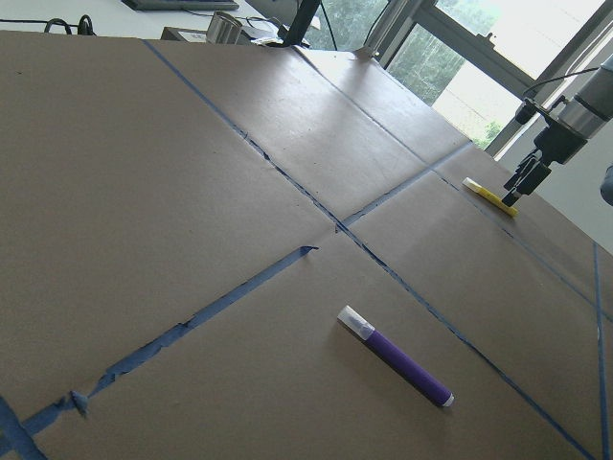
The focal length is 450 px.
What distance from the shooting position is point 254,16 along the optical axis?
1.338 metres

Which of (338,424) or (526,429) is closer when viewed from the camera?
(338,424)

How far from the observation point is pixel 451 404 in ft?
1.417

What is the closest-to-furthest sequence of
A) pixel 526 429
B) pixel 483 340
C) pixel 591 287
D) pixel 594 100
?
pixel 526 429, pixel 483 340, pixel 594 100, pixel 591 287

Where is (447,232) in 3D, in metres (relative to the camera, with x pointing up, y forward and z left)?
(0.000, 0.713, -0.225)

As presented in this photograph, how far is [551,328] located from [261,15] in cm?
121.0

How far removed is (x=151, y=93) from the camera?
1.823 feet

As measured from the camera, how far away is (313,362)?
382mm

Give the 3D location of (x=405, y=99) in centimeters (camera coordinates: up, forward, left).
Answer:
(35.2, 117.5, -26.0)

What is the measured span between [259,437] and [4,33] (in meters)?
0.505

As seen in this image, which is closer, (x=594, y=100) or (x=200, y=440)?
(x=200, y=440)

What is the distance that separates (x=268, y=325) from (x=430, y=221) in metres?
0.405

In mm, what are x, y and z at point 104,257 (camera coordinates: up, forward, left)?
(-20, 351, 159)

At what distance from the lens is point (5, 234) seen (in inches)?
12.64

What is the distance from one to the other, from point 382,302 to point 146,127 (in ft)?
1.075

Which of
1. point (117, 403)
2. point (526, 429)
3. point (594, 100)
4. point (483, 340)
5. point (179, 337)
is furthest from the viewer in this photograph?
point (594, 100)

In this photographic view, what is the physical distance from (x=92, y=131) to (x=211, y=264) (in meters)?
0.189

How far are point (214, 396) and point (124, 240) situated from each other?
15.1 cm

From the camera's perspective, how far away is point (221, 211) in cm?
46.3

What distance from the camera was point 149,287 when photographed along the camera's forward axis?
35.3 centimetres

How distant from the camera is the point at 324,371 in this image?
381mm

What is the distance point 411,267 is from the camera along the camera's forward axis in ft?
1.886

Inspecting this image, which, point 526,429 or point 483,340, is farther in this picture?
point 483,340
